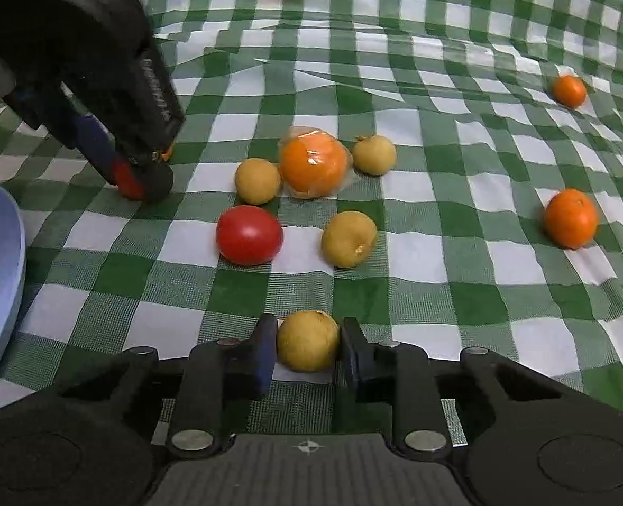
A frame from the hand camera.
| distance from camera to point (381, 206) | 22.5 centimeters |
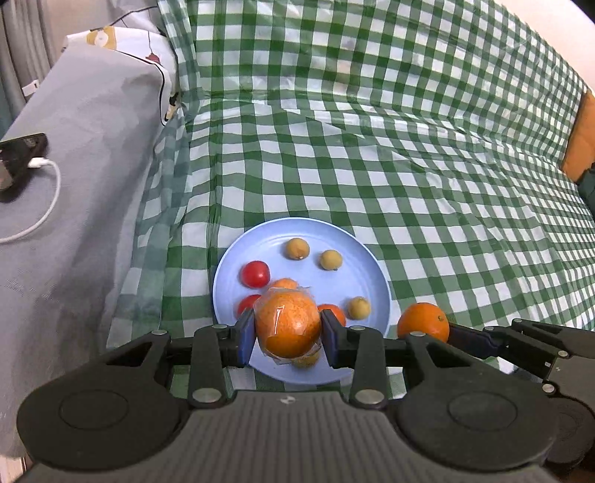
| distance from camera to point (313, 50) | 46.9 centimeters |
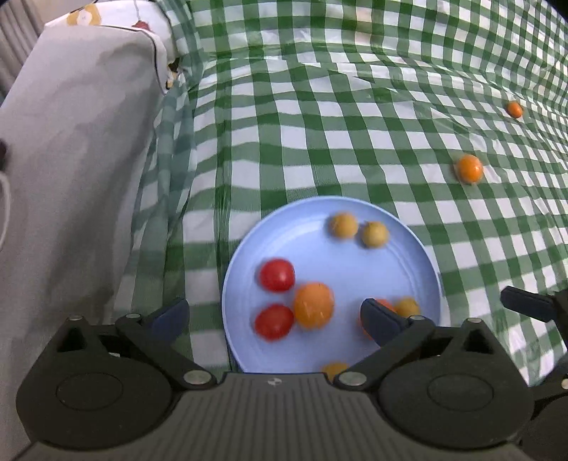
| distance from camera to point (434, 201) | 27.7 centimeters |
